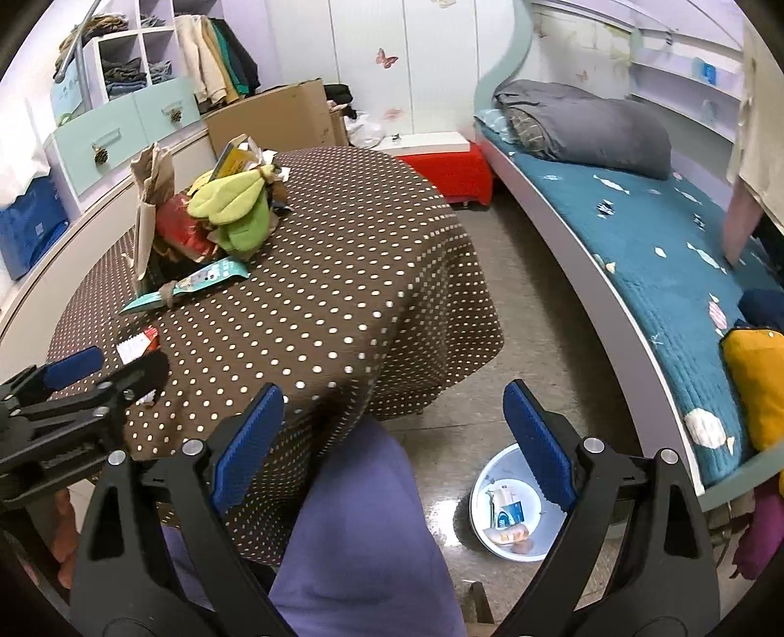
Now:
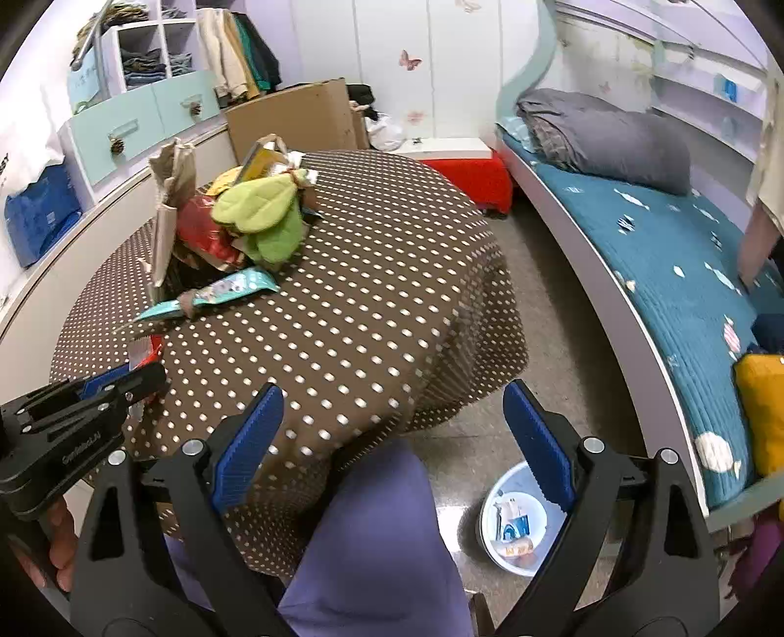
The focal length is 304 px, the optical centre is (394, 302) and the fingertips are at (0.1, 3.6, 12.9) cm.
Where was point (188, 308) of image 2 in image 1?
[168, 298]
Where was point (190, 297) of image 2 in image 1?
[170, 287]
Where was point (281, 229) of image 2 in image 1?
[250, 220]
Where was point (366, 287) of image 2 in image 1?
[328, 268]
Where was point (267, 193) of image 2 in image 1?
[236, 187]
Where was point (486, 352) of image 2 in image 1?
[459, 334]
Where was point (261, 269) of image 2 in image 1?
[234, 258]
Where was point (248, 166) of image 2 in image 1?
[221, 165]
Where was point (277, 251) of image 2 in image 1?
[247, 239]
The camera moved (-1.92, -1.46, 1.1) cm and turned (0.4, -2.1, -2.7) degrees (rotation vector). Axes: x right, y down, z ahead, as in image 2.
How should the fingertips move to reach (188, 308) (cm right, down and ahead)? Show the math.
In image 1: (168, 298)
Lens distortion: too large to triangulate
Estimated depth ≈ 18.8 cm
Right of the camera ≈ -15.4 cm
Down from the camera ≈ 0.5 cm
From the fingertips = (right, down, depth) - fingertips = (-15.4, 0.5, 18.8) - (0.1, 3.6, 12.9) = (-15.5, -3.1, 5.9) cm
Between the fingers? no
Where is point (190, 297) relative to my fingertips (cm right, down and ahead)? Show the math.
In image 1: (170, 287)
Lens distortion: too large to triangulate
Estimated depth ≈ 18.9 cm
Right of the camera ≈ -15.3 cm
Down from the camera ≈ -0.4 cm
From the fingertips = (right, down, depth) - fingertips = (-15.3, -0.4, 18.9) - (0.1, 3.6, 12.9) = (-15.4, -4.0, 6.0) cm
Between the fingers? no
